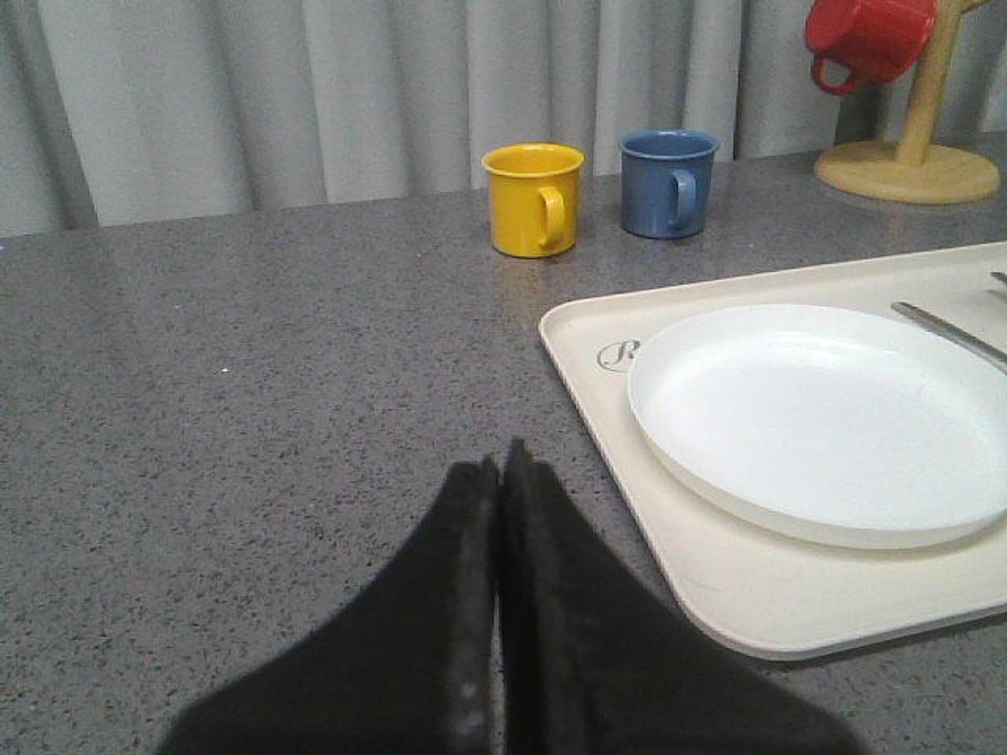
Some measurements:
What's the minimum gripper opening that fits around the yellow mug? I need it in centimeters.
6.9 cm

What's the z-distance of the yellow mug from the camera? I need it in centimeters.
56.2 cm

